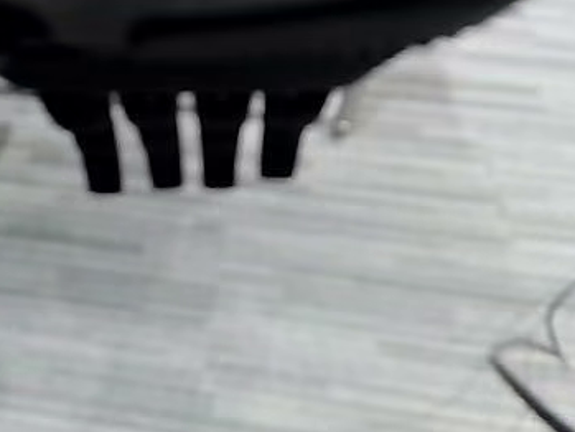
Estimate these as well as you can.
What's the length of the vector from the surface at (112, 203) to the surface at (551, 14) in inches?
44.9 inches
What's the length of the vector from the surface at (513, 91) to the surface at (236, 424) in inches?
33.9 inches
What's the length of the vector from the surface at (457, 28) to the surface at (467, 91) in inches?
42.0 inches
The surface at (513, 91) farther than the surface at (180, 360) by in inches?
17.2 inches
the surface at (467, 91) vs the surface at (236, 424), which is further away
the surface at (467, 91)
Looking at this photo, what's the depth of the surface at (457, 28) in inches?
2.6 inches
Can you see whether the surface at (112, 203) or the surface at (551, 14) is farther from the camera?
the surface at (551, 14)
